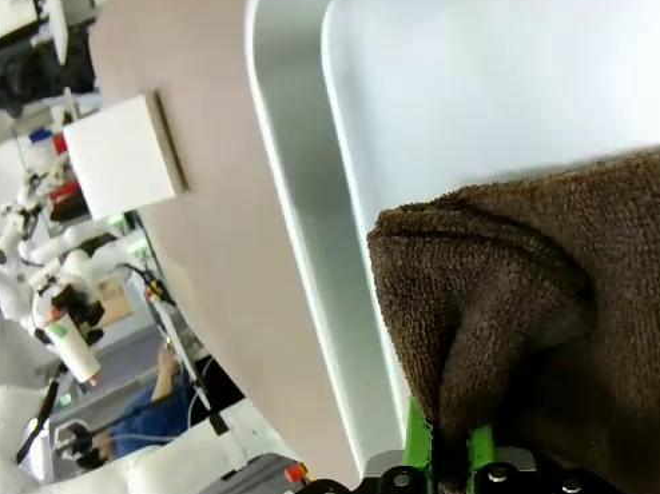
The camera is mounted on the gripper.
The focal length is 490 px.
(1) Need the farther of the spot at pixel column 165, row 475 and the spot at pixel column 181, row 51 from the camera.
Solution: spot at pixel column 165, row 475
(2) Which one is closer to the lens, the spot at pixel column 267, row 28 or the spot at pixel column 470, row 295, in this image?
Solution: spot at pixel column 470, row 295
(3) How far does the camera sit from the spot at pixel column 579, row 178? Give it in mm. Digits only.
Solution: 96
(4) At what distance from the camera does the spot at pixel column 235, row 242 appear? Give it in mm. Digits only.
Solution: 380
